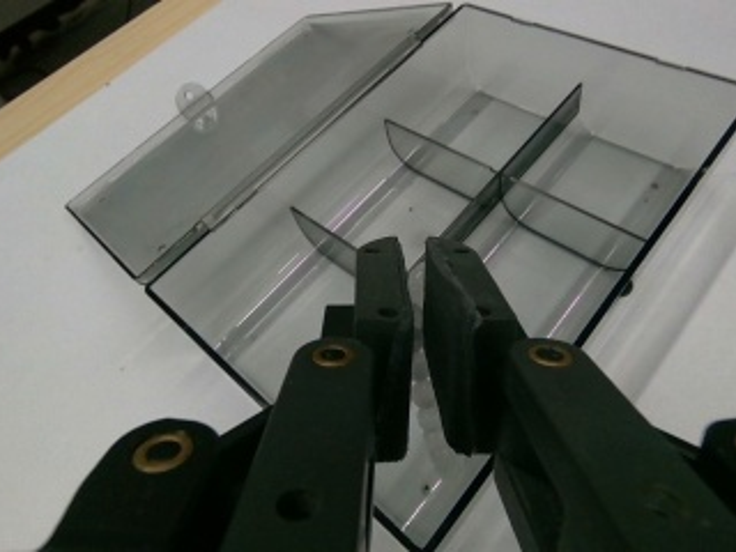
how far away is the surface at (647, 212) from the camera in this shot About 7.6in.
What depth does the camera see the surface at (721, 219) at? 7.4in from the camera.
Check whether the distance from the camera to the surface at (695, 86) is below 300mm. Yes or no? yes
